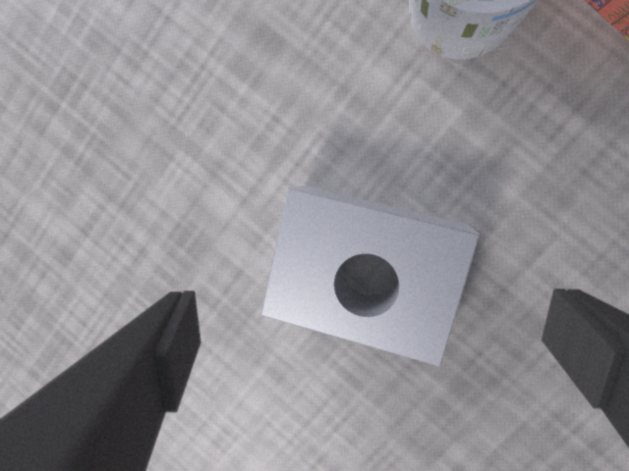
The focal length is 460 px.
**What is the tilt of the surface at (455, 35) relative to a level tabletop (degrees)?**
90°

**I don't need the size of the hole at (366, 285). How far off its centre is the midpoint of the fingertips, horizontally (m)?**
0.012 m

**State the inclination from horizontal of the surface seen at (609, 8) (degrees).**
90°

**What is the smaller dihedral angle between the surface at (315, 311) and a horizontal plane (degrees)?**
0°

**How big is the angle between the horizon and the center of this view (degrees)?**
77°

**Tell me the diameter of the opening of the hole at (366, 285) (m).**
0.023 m

